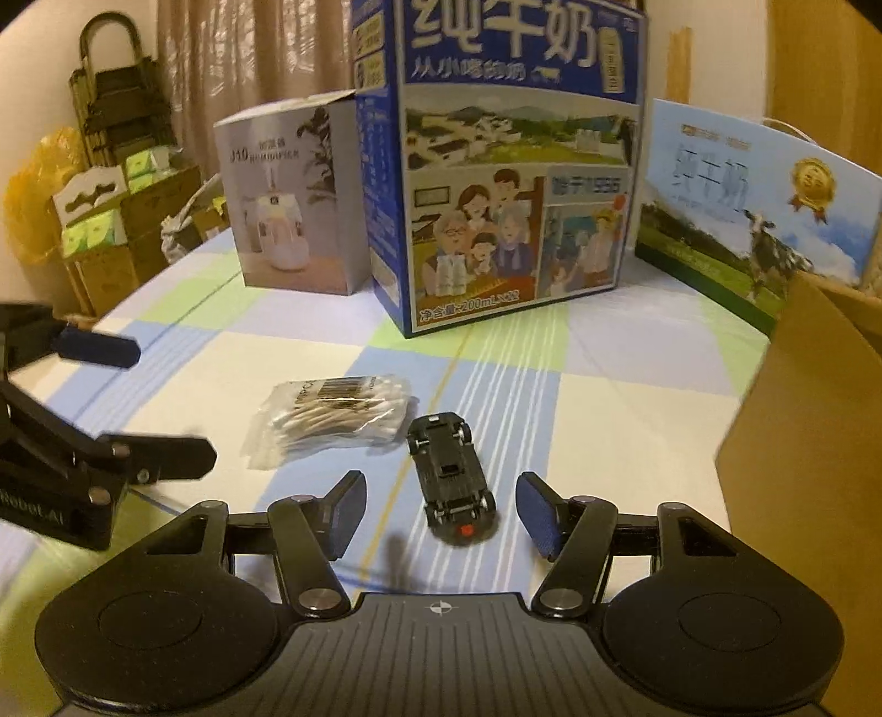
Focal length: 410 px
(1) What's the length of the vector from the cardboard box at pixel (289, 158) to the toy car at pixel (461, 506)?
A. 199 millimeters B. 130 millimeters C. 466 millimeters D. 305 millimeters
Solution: D
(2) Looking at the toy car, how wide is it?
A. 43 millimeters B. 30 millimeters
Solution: B
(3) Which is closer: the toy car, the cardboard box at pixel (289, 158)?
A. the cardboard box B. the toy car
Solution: B
